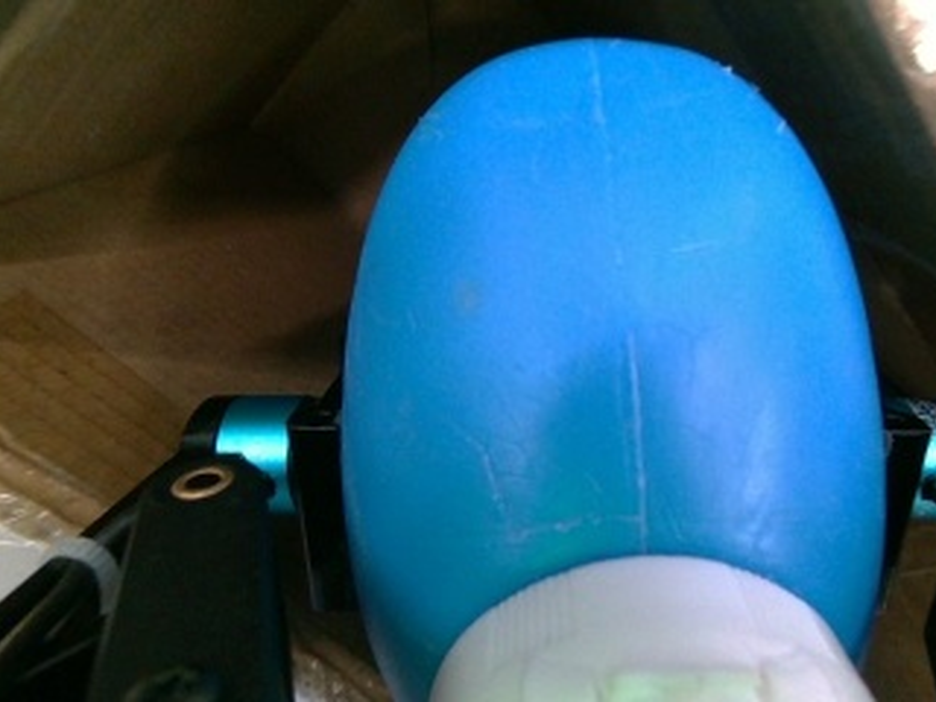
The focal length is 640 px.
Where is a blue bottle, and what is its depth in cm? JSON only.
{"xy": [612, 408], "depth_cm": 6.8}
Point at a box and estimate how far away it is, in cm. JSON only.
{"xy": [97, 159], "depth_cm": 10.5}
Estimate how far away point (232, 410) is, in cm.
8.4
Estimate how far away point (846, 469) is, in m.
0.072
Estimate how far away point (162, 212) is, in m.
0.121
